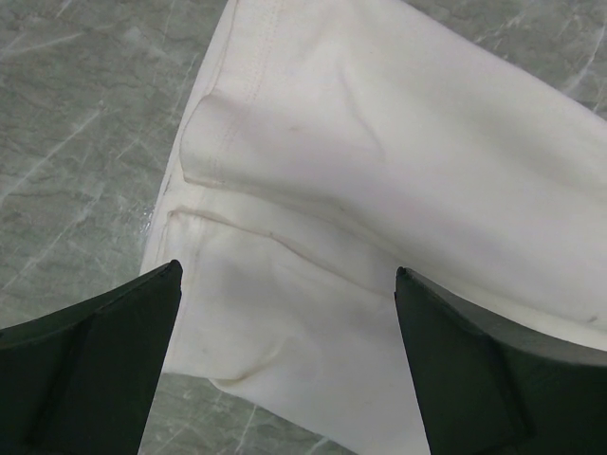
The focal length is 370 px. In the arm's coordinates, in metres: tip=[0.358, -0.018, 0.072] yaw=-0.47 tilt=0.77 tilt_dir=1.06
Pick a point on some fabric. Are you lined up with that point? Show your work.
Fabric: pixel (355, 144)
Where the gripper would land if lowered straight down: (288, 249)
Offset right in the picture: about 0.035 m
Offset up in the picture: about 0.058 m
Picture right, in the arm's axes = (cos(yaw), sin(yaw)) = (cos(-0.47), sin(-0.47)) = (0.892, -0.453)
Picture up, in the arm's axes = (-sin(yaw), cos(yaw)) = (0.453, 0.892)
Move = offset right * picture right + offset up * picture up = 0.035 * (0.892, -0.453) + 0.058 * (0.453, 0.892) = (0.057, 0.036) m
New position = tip + move = (0.358, -0.018) + (0.057, 0.036) = (0.415, 0.018) m
Distance to move = sqrt(0.057^2 + 0.036^2) = 0.067 m
Lined up (within 0.02 m)? 0.067 >= 0.02, so no
